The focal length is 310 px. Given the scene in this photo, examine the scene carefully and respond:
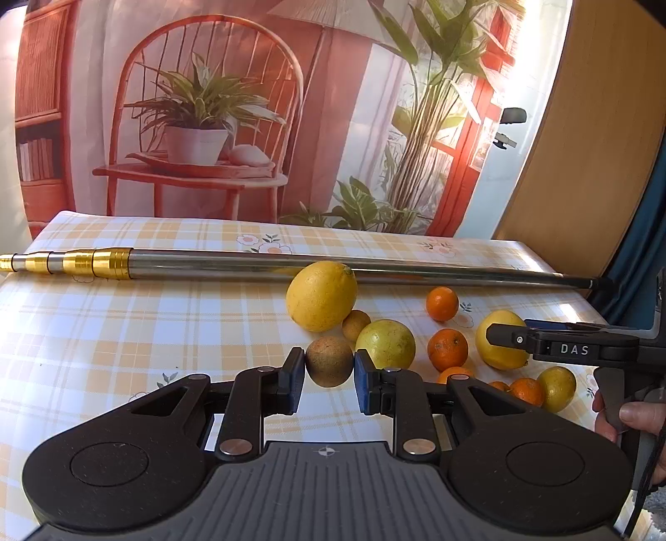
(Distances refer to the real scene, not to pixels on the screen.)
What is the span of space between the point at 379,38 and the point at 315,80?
0.561 ft

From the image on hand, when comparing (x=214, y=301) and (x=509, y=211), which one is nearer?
(x=214, y=301)

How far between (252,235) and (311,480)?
1.168 ft

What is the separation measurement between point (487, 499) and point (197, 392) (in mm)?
80

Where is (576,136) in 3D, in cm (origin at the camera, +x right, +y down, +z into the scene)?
(56.8, -33.0, 47.8)

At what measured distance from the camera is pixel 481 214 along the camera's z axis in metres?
1.058

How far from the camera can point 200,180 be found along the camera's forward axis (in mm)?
631

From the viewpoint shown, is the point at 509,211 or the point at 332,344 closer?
the point at 332,344

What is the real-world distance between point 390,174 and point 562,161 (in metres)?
0.434

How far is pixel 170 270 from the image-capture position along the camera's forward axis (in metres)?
0.266

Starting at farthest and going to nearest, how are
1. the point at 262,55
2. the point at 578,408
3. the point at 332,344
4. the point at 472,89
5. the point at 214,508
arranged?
the point at 472,89
the point at 262,55
the point at 578,408
the point at 332,344
the point at 214,508

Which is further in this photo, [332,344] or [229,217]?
[229,217]

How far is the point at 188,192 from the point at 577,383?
0.794 metres

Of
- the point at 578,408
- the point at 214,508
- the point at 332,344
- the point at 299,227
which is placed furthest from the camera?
the point at 299,227

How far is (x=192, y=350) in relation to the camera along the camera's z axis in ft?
0.726

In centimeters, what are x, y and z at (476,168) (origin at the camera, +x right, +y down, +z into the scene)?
(40.2, -30.3, 73.2)

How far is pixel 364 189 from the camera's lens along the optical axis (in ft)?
2.400

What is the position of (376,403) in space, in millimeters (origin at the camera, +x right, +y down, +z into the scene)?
(17, 42, 101)

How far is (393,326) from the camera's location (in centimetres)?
23.2

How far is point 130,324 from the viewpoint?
0.221m

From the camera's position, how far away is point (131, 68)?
42.8 centimetres

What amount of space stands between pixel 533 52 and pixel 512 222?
50.8 cm

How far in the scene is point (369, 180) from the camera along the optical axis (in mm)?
720
